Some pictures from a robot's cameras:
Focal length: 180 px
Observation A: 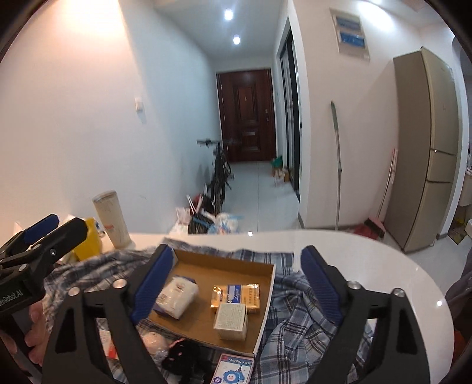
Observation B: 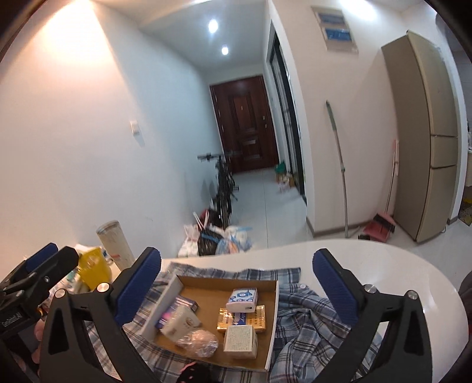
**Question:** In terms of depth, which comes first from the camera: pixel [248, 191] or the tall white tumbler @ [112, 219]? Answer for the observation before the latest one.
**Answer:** tall white tumbler @ [112, 219]

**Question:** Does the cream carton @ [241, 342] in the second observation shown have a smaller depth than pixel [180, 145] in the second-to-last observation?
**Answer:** yes

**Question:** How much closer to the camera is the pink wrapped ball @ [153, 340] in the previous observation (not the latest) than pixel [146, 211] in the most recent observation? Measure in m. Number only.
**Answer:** 1.049

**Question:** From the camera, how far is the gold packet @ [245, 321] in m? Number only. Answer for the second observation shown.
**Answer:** 0.270

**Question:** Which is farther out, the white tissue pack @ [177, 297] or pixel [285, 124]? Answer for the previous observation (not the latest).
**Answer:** pixel [285, 124]

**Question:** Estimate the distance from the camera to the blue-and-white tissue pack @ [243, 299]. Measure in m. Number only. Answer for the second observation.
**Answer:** 0.286

